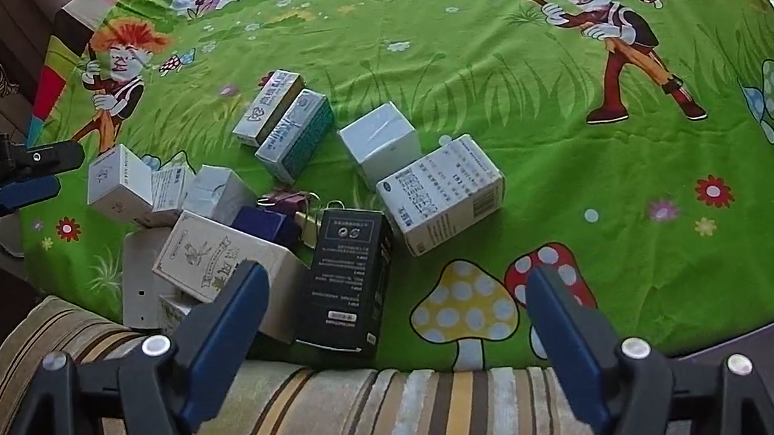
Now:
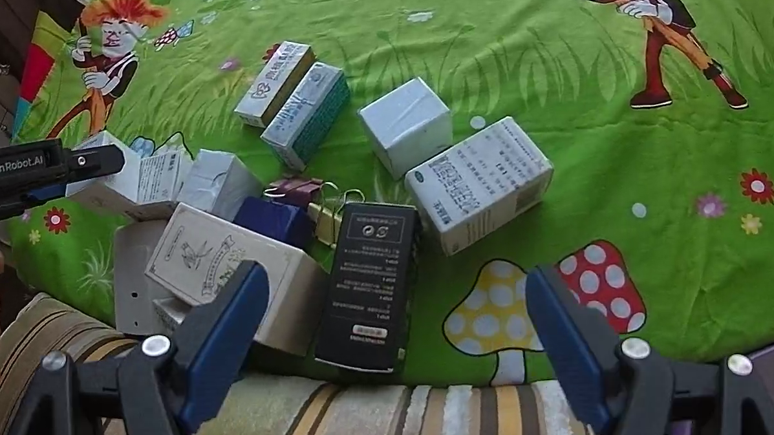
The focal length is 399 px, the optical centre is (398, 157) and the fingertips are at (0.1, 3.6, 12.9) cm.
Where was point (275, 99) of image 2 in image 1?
[268, 121]
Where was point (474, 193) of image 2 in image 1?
[433, 200]
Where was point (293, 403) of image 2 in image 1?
[275, 379]
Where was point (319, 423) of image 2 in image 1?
[296, 395]
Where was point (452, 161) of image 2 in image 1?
[415, 173]
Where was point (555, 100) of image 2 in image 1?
[517, 119]
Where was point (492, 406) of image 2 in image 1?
[447, 385]
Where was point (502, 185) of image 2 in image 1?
[457, 193]
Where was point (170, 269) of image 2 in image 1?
[174, 266]
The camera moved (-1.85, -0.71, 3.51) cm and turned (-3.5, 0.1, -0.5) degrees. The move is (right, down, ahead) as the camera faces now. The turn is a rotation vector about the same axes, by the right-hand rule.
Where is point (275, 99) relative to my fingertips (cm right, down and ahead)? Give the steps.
In image 1: (268, 121)
Lens distortion: small
Without the rotation = (268, 121) rotated by (3.5, -0.1, 0.5) degrees = (267, 95)
Shift in x = 267 - 275 = -8 px, too small to triangulate
Depth ≈ 29.3 cm
Right of the camera ≈ -9.4 cm
Down from the camera ≈ -4.5 cm
From the fingertips = (right, down, depth) - fingertips = (-9.4, -4.5, 29.3) - (0.1, 3.6, 12.9) = (-9.5, -8.1, 16.4) cm
Between the fingers? no
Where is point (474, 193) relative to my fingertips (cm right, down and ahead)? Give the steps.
In image 1: (433, 200)
Lens distortion: small
Without the rotation = (433, 200) rotated by (3.5, -0.1, 0.5) degrees = (432, 176)
Shift in x = 432 - 474 = -42 px
Pixels from centre = 432 - 398 = 34 px
Depth = (focal length × move right - pixels from centre × move ahead) / shift = (399 × (-1.85) - 34 × 3.51) / (-42) = (-738.15 - 119.34) / (-42) = -857.49 / (-42) = 20.4 cm
Right of the camera = (x - centre x) × depth / focal length = (474 - 398) × 20.4 / 399 = 3.9 cm
Down from the camera = (y - centre y) × depth / focal length = (193 - 157) × 20.4 / 399 = 1.8 cm
From the fingertips = (right, down, depth) - fingertips = (3.9, 1.8, 20.4) - (0.1, 3.6, 12.9) = (3.8, -1.8, 7.5) cm
Between the fingers? no
